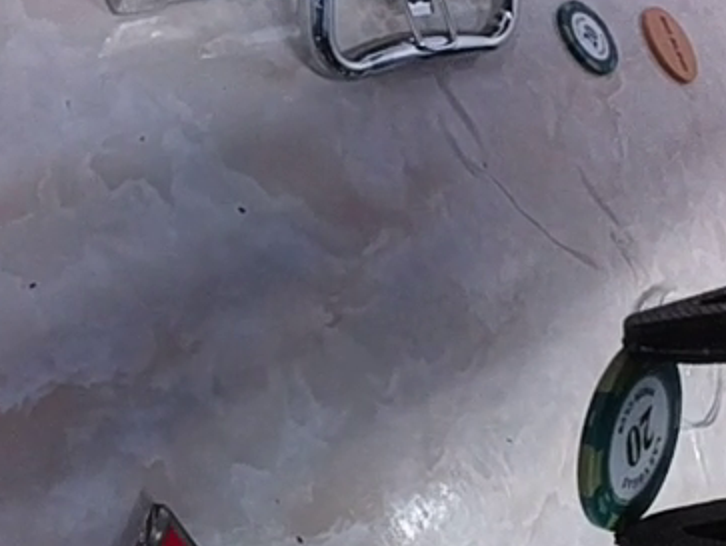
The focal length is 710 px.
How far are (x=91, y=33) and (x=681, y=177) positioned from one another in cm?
28.1

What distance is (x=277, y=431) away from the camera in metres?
0.182

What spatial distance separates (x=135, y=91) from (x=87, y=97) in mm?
14

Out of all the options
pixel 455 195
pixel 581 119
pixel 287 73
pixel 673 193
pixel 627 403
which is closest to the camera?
pixel 627 403

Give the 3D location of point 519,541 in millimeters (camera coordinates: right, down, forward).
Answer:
(51, 87, 215)

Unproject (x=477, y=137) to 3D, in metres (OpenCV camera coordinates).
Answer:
(0.042, -0.050, 0.254)

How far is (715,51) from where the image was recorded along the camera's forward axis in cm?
40.9

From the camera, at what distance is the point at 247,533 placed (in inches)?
6.68

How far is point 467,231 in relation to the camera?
23.8cm

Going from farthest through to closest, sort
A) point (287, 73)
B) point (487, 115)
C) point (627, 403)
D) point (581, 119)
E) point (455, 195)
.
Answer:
point (581, 119), point (487, 115), point (455, 195), point (287, 73), point (627, 403)

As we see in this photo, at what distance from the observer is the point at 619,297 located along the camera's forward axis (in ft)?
0.905

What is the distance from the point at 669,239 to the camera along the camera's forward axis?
1.014 ft

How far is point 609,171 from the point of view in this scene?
296 mm

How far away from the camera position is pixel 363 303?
0.207 meters

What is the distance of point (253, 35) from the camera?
21.3cm

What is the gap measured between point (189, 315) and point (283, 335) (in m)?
0.027

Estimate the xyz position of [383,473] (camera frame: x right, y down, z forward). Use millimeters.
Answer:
(6, 57, 195)

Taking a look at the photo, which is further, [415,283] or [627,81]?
[627,81]

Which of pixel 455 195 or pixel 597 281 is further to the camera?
pixel 597 281

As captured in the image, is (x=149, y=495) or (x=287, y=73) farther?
(x=287, y=73)

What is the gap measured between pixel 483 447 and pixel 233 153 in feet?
0.388

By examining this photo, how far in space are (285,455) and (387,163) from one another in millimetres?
100

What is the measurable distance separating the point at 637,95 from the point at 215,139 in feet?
0.754
